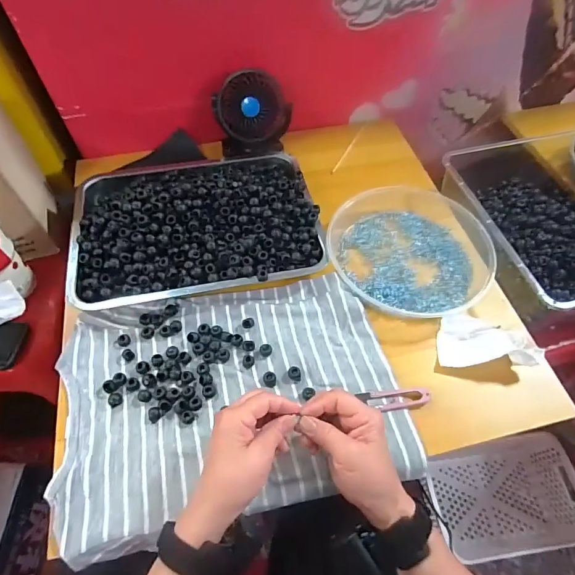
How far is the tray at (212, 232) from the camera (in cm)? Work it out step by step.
Edges: (68, 252), (319, 211)
Real size ≈ 36.7 cm
Size in the image = √((319 − 68)² + (252 − 211)²) = 254 px
Focal length ≈ 390 px
Depth = focal length × real size / size in the image = 390 × 36.7 / 254 = 56.4 cm
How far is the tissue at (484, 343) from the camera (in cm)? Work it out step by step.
Edges: (437, 354), (543, 351)
Real size ≈ 13.3 cm
Size in the image = √((543 − 437)² + (354 − 351)²) = 106 px
Depth = focal length × real size / size in the image = 390 × 13.3 / 106 = 48.9 cm
